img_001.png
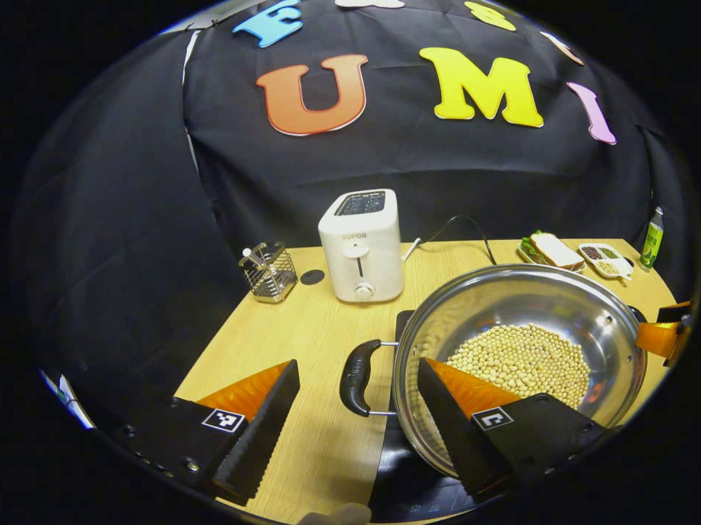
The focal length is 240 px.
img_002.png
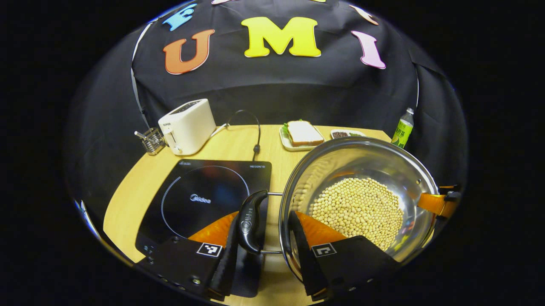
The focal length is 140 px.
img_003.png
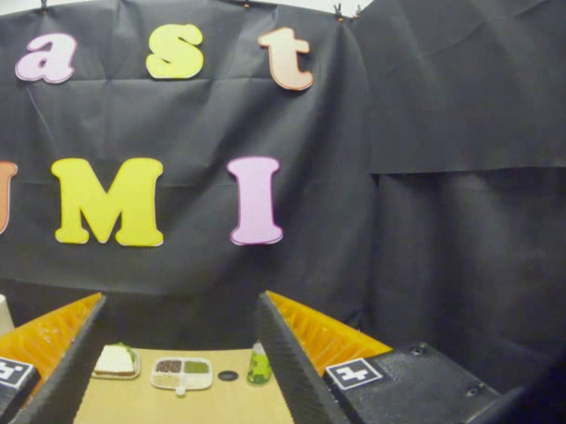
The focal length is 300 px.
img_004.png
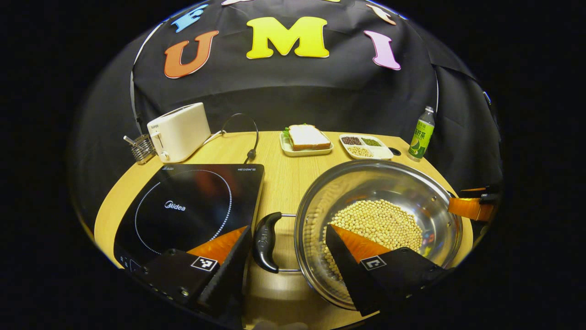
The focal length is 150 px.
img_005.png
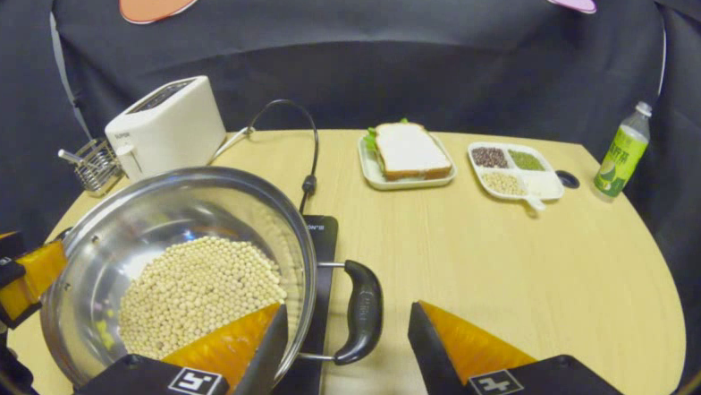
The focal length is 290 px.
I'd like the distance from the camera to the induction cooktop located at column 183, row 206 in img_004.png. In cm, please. Approx. 16.6 cm.
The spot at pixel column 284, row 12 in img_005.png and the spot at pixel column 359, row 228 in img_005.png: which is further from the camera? The spot at pixel column 284, row 12 in img_005.png.
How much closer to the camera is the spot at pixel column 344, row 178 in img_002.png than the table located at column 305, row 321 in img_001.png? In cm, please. 15.5 cm.
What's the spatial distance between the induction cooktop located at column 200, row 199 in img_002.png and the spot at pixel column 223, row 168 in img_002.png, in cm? Approx. 9.7 cm.
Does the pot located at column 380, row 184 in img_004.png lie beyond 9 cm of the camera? Yes.
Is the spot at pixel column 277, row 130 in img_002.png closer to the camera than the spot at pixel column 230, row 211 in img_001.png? Yes.
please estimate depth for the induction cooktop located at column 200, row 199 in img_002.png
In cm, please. Approx. 21.8 cm.
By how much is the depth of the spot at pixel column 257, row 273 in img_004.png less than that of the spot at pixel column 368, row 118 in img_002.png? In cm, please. 41.6 cm.
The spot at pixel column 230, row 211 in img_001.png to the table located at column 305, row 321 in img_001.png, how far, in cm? Approx. 51.5 cm.
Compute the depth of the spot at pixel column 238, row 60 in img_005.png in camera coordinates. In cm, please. Approx. 54.6 cm.
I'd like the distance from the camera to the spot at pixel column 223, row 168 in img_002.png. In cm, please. Approx. 28.9 cm.
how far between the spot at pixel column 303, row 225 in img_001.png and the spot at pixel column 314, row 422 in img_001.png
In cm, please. Approx. 56.4 cm.
